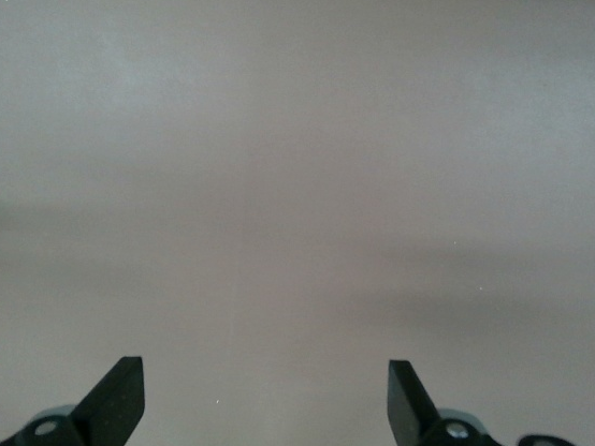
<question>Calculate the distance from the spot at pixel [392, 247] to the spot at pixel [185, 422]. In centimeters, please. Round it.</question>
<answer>About 42 centimeters.</answer>
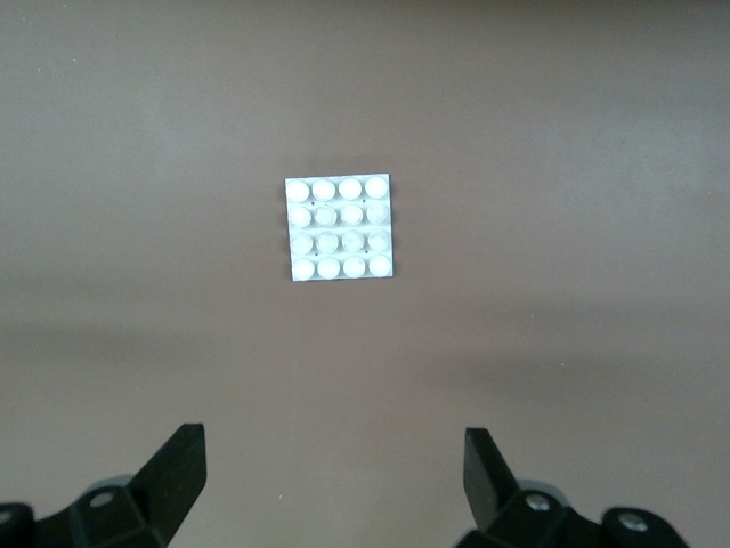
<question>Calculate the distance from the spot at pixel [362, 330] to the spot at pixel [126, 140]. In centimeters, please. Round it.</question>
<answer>About 38 centimeters.</answer>
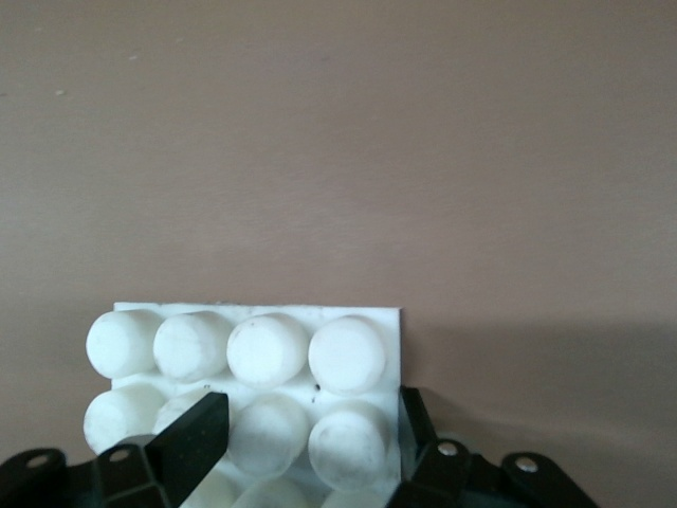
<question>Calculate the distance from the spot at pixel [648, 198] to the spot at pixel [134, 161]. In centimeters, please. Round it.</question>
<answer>About 21 centimeters.</answer>
